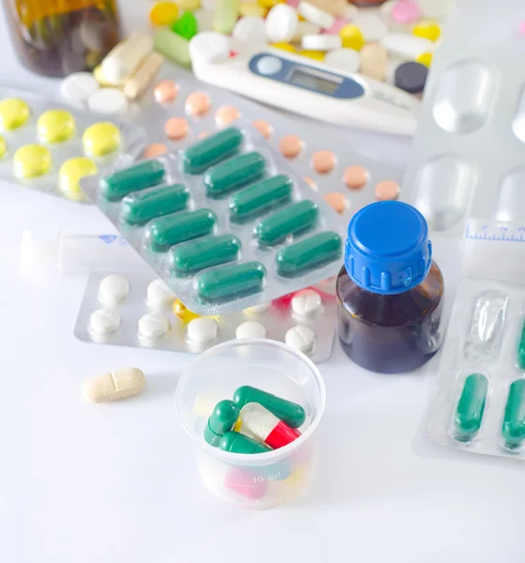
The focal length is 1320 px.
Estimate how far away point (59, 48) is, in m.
0.473
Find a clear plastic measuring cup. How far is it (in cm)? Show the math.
Position in the image: (269, 378)
Opposite edges: (241, 341), (265, 508)
Size in the image = √((265 − 241)² + (508 − 341)²) = 169 px
True size ≈ 4.8 cm
Depth = focal length × true size / size in the image = 1320 × 4.8 / 169 = 37.5 cm
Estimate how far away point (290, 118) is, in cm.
46.3
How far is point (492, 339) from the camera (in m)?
0.391
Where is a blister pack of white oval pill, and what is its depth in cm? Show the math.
Position in the image: (190, 330)
Opposite edges: (80, 310), (335, 327)
Size in the image = √((335 − 80)² + (327 − 310)²) = 256 px
True size ≈ 7.9 cm
Depth = focal length × true size / size in the image = 1320 × 7.9 / 256 = 40.7 cm
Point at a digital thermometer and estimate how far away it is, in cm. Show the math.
Position in the image: (302, 84)
Opposite edges: (189, 51), (416, 120)
Size in the image = √((416 − 189)² + (120 − 51)²) = 237 px
True size ≈ 8.3 cm
Depth = focal length × true size / size in the image = 1320 × 8.3 / 237 = 46.2 cm
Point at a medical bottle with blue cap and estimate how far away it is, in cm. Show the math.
Position in the image: (389, 290)
Opposite edges: (387, 202), (391, 372)
Size in the image = √((391 − 387)² + (372 − 202)²) = 170 px
True size ≈ 4.9 cm
Depth = focal length × true size / size in the image = 1320 × 4.9 / 170 = 38.0 cm
